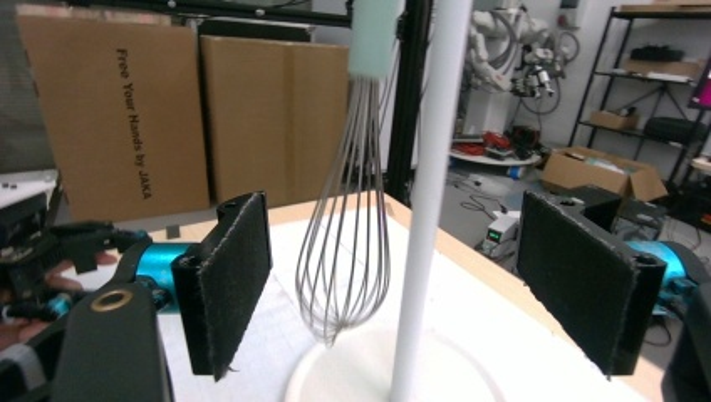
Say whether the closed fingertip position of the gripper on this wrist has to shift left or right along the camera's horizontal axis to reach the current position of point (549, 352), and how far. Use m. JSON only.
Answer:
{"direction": "right", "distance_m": 0.213}

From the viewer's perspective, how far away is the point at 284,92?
2058 mm

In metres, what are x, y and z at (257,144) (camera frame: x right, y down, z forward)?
(-0.562, -0.319, 2.096)

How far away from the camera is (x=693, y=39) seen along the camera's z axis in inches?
98.28

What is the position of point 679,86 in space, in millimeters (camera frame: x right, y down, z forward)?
(2324, -818, 2592)

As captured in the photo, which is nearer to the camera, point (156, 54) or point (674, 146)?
point (156, 54)

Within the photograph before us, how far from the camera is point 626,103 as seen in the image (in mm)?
2888

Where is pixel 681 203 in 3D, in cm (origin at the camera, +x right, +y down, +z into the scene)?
(208.2, 2.0, 230.7)

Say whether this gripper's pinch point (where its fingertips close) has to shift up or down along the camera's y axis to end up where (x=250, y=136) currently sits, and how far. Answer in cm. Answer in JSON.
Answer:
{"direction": "up", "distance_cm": 36.8}

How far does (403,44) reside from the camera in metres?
1.364

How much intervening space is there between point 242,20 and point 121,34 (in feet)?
2.069

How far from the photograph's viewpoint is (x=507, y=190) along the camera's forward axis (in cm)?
282.4

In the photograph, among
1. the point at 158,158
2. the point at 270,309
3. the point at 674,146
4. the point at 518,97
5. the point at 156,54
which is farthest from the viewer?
the point at 518,97

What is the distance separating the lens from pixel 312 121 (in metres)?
2.215

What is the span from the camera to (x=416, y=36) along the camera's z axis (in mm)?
1319

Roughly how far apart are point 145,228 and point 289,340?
195.8 centimetres

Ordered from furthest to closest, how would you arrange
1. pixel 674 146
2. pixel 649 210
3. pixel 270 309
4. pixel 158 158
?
pixel 674 146
pixel 158 158
pixel 649 210
pixel 270 309

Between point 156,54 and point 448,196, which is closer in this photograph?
point 156,54

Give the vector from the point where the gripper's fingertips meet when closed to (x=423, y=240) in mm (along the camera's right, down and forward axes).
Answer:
(39, 21, 143)

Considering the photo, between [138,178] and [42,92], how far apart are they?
21.86 inches

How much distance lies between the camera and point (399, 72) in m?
1.403

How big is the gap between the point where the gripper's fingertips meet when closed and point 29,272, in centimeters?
34.7

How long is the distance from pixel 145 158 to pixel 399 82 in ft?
4.714

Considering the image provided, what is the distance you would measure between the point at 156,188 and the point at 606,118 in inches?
126.01

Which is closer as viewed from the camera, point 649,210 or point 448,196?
point 649,210

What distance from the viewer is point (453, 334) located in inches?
16.97

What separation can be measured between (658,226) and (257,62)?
1.996 m
